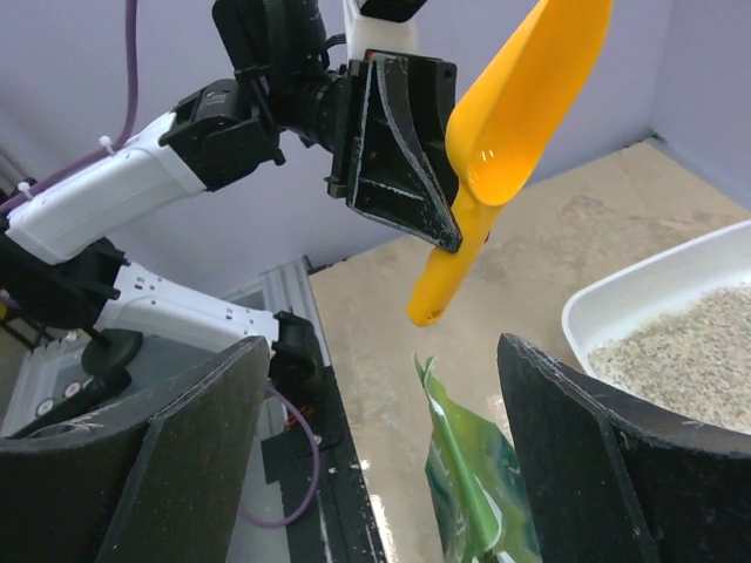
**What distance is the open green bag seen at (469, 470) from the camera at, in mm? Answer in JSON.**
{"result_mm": 281}

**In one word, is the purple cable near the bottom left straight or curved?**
Curved

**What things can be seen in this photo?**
A black and white robot arm, a yellow scoop, a green bag, a white container of grainy material, a purple cable and two dark gripper fingers are in view.

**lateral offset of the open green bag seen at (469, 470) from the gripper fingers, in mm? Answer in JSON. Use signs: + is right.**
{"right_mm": 53}

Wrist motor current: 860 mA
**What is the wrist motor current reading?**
860 mA

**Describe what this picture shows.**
A robot arm holds up a yellow scoop over a tan surface, while the camera's own dark gripper fingers are near a green bag beside a white container of grainy material.

